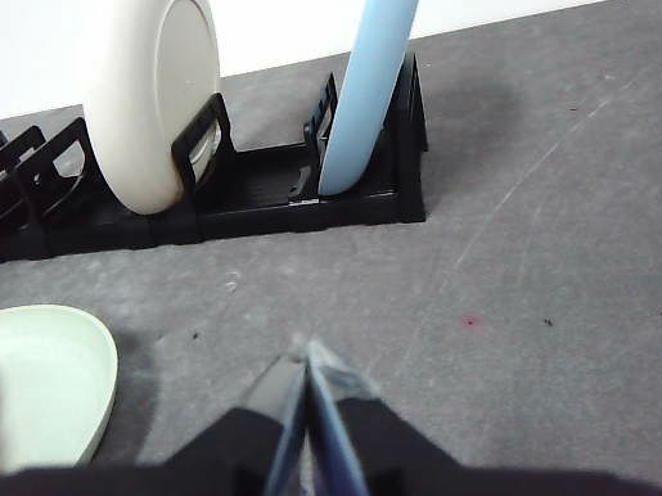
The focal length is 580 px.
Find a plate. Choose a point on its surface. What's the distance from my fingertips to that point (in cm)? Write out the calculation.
Where the fingertips would meet: at (307, 354), depth ≈ 13.4 cm
Plate: at (388, 16), depth ≈ 29.7 cm
Forward = object depth - fingertip depth = 29.7 - 13.4 = 16.3 cm
Right of the fingertips ≈ 4.1 cm
Down from the fingertips ≈ -14.2 cm
Straight-line distance = √(forward² + right² + down²) = √(16.3² + 4.1² + (-14.2)²) = 22.0 cm
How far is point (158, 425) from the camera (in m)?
0.293
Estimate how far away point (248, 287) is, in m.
0.371
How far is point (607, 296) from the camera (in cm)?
29.0
